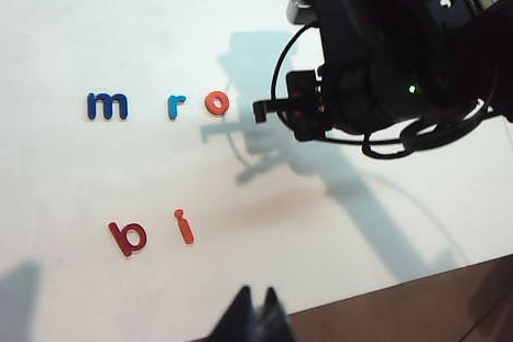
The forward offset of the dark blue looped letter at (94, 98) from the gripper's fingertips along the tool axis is 13 inches.
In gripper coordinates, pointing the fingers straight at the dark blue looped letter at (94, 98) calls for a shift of 7 inches left and 5 inches down.
